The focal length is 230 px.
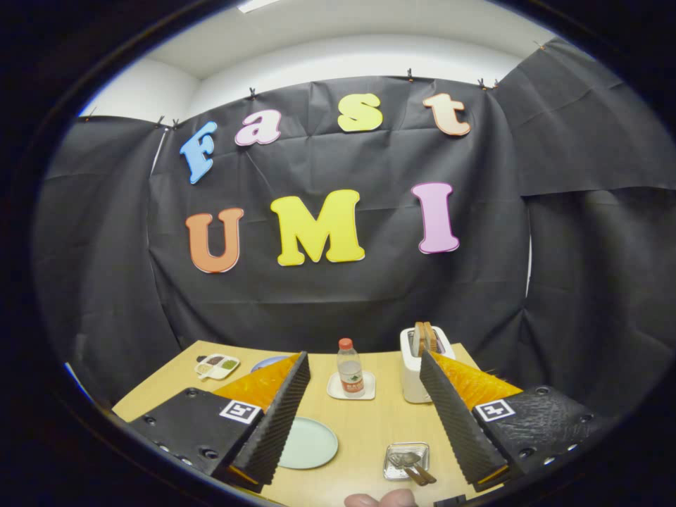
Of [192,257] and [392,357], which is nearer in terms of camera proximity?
[392,357]

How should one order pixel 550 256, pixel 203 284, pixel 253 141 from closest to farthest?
pixel 550 256
pixel 253 141
pixel 203 284

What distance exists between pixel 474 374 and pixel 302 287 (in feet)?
2.682

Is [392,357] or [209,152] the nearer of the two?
[392,357]

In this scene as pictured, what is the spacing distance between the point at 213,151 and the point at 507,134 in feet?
4.486

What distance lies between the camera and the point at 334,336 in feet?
2.856

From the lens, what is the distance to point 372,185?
817mm

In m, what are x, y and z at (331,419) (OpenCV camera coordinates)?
(-0.035, 0.465, 0.409)

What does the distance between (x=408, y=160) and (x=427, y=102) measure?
378 millimetres

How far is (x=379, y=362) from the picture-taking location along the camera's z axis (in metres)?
0.657

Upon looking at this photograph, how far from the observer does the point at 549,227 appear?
1.854 feet

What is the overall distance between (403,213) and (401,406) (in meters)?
0.730

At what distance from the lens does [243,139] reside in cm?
84.2

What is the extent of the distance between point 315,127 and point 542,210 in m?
1.008

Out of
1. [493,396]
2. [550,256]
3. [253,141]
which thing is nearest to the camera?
[493,396]

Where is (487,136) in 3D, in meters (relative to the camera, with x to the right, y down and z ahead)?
(0.622, -0.596, 0.688)

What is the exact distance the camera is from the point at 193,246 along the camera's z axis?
915mm

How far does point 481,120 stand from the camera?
26.58 inches

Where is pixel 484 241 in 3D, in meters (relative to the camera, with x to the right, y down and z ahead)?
(0.564, -0.058, 0.750)

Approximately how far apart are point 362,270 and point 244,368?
24.24 inches

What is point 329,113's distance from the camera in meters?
0.795

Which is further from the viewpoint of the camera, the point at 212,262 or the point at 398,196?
the point at 212,262

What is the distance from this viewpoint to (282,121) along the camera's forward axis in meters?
0.821
